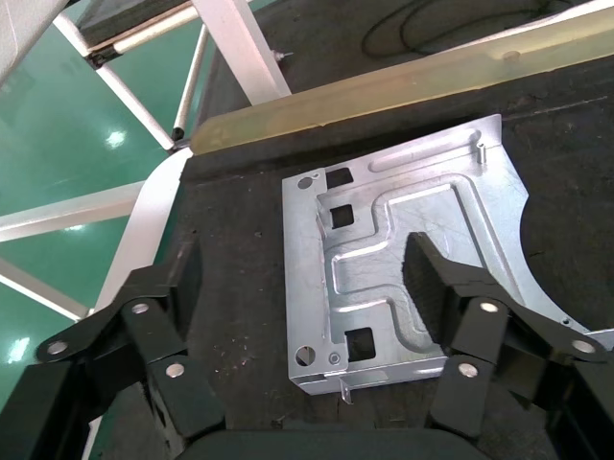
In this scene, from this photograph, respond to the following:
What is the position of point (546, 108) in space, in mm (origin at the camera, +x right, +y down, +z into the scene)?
(127, -65, 230)

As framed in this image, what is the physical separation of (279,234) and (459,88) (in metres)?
0.142

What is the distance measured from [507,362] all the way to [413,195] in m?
0.128

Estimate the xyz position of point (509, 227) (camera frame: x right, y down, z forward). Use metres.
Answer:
(0.093, -0.001, 0.199)

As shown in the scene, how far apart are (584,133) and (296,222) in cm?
15.0

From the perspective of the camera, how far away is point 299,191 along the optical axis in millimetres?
245

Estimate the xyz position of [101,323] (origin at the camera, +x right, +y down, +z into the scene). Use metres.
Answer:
(-0.055, 0.025, 0.107)

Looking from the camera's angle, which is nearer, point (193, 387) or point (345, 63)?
point (193, 387)

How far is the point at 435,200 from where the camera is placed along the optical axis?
0.221m

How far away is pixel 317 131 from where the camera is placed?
284 millimetres

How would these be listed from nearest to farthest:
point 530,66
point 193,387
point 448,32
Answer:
point 193,387 → point 530,66 → point 448,32

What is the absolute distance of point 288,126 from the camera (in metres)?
0.297

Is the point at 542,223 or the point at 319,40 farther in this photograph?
the point at 319,40

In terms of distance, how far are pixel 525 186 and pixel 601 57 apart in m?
0.092

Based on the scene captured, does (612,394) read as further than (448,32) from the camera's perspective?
No

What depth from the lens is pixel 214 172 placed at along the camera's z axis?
0.296 metres

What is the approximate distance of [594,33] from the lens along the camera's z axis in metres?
0.251

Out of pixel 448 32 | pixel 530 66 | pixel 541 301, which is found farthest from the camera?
pixel 448 32

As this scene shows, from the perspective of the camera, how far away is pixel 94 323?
0.107 meters

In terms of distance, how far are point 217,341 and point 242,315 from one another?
19 millimetres

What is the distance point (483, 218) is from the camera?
0.206 meters

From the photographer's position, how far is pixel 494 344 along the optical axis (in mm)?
100

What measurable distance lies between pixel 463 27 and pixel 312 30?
17.28 inches
